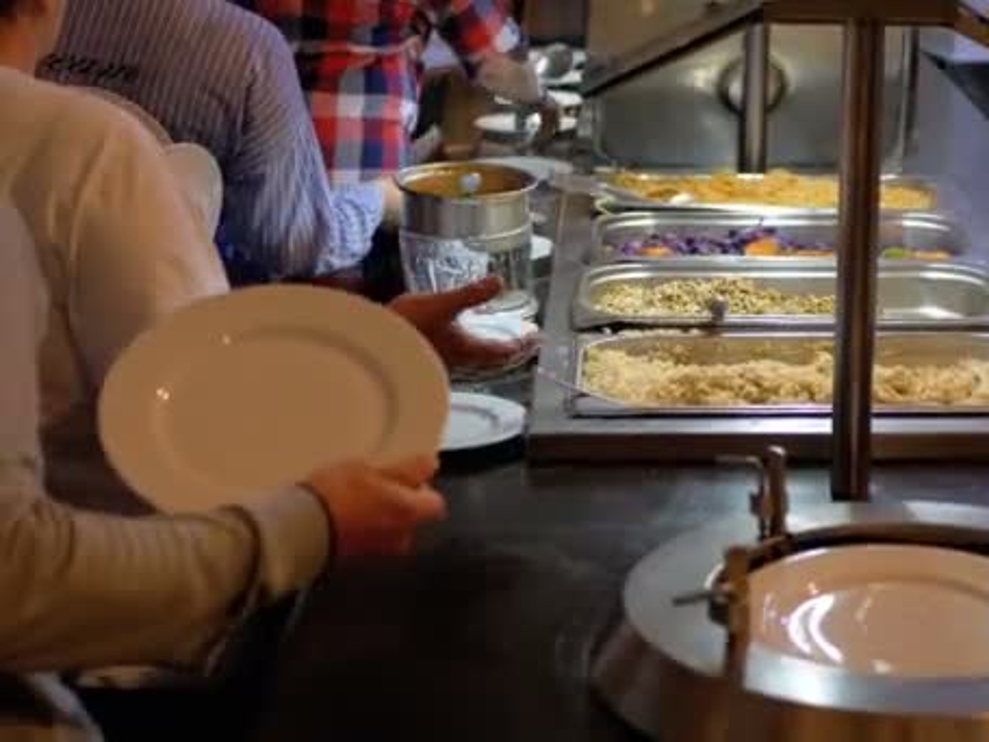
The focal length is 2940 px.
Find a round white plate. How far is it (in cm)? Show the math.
Position in the image: (265, 395)
Endpoints: (100, 426), (439, 365)
Span in pixels = sqrt((439 - 100)^2 + (426 - 365)^2) = 344 px
Real span ≈ 29.8 cm
Depth = focal length * real span / span in pixels = 2940 * 29.8 / 344 = 254.7 cm
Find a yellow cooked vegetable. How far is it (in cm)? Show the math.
Position in the image: (764, 189)
Endpoints: (612, 183), (933, 198)
Span in pixels = sqrt((933 - 612)^2 + (198 - 183)^2) = 321 px
Real span ≈ 41.7 cm
Depth = focal length * real span / span in pixels = 2940 * 41.7 / 321 = 381.9 cm
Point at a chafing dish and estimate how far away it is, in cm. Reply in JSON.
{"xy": [805, 352], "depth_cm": 311.7}
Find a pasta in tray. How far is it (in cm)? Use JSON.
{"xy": [805, 382], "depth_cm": 299.0}
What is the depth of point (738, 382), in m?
2.988
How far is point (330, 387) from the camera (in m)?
2.559
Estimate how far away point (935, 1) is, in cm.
245.7
